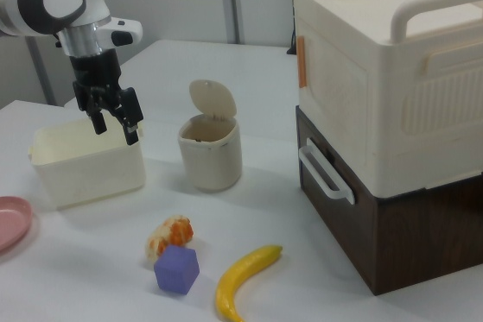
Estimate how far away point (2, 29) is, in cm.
74.6
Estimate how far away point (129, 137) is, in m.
0.900
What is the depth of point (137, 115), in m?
0.878
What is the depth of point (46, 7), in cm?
70.8
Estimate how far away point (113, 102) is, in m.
0.877
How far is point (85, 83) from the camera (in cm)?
85.5
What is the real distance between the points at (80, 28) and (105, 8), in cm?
5.5
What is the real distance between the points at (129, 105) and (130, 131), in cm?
5.3
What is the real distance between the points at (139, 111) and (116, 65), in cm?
8.5
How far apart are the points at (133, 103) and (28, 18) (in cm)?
21.8
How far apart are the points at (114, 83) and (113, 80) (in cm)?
0.5
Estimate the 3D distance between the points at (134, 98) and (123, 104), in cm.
2.1
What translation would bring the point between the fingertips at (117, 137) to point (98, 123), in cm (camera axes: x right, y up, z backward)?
-3.8, 2.6, -1.5
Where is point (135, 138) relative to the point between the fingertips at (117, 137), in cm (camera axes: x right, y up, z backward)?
3.9, -0.3, 4.0
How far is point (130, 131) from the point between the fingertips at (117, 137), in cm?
6.2
